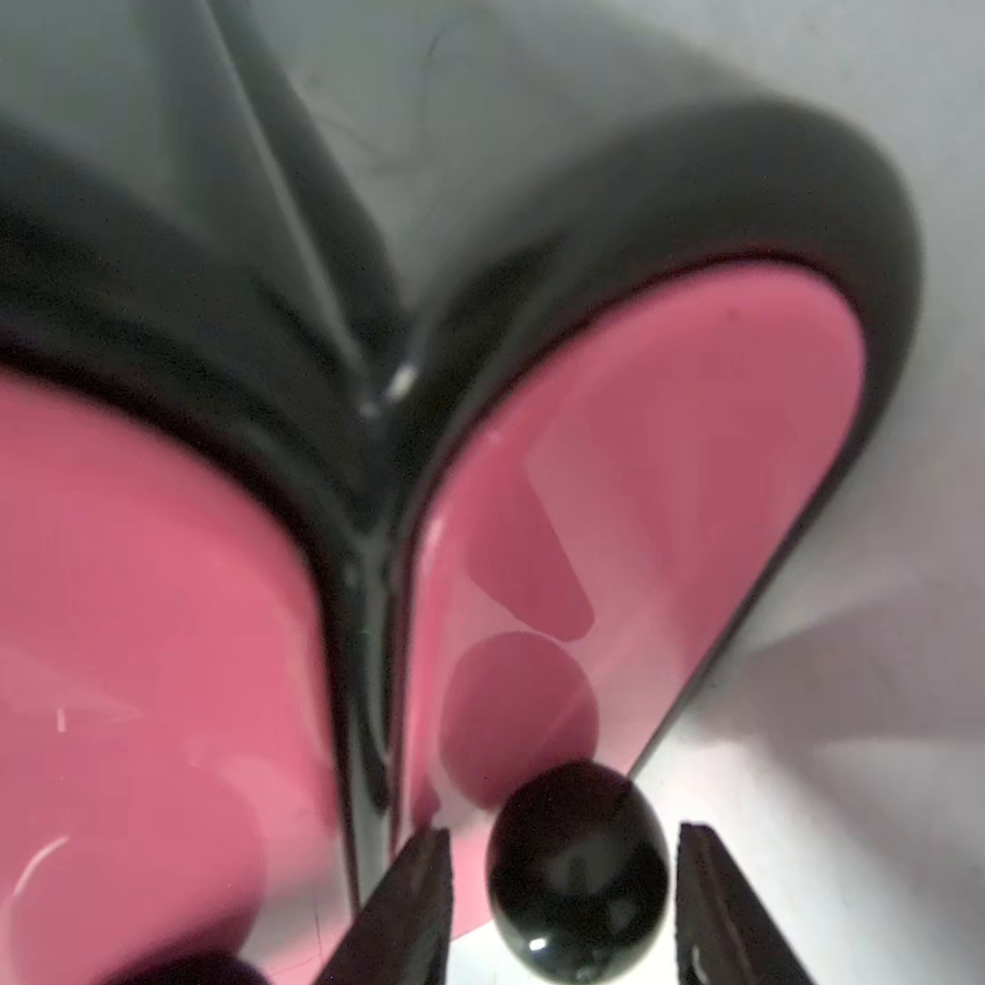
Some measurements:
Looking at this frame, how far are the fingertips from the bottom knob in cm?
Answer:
0.8
